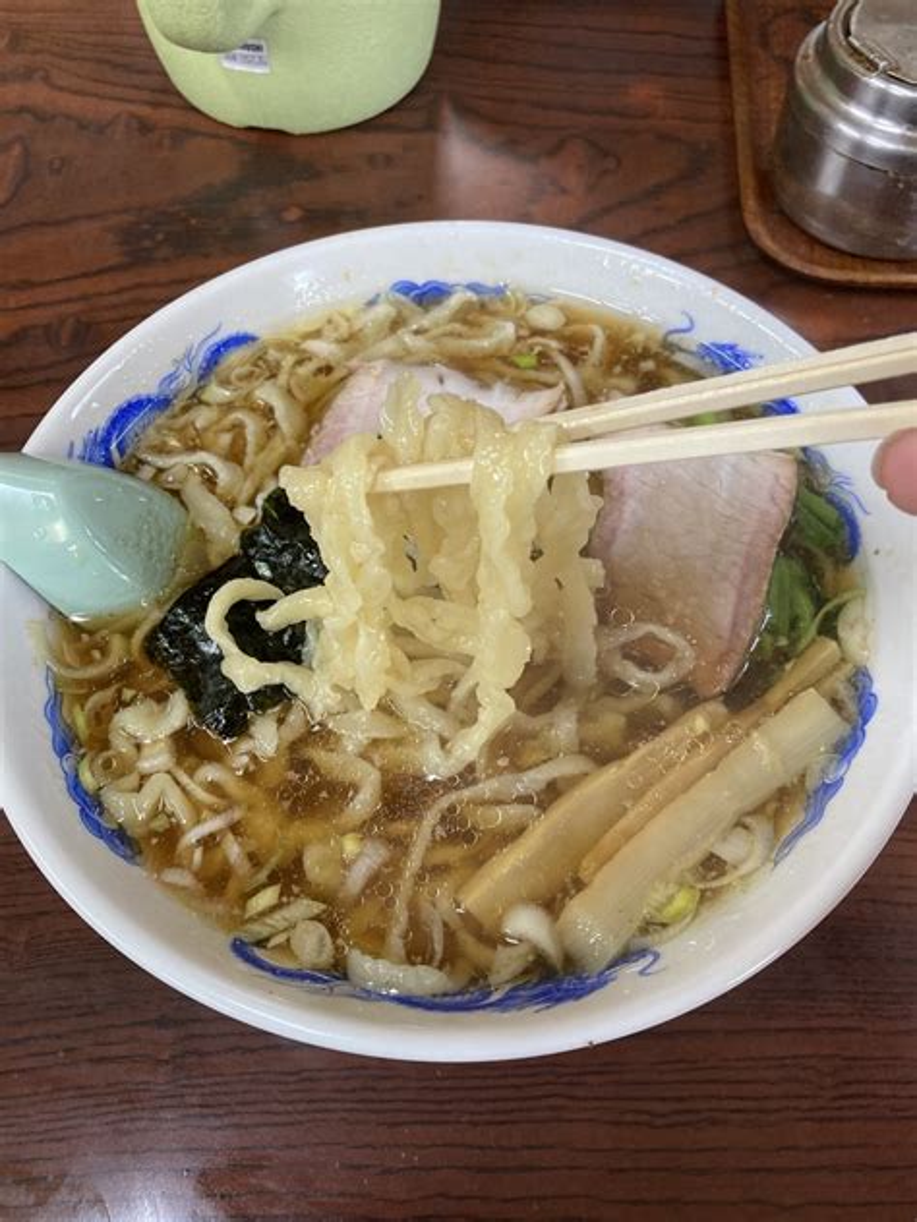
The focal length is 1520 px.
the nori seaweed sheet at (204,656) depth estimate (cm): 33.6
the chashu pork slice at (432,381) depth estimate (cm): 37.5
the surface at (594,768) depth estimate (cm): 33.2
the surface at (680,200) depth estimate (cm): 43.2
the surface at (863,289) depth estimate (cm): 40.9
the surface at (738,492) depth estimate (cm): 36.0
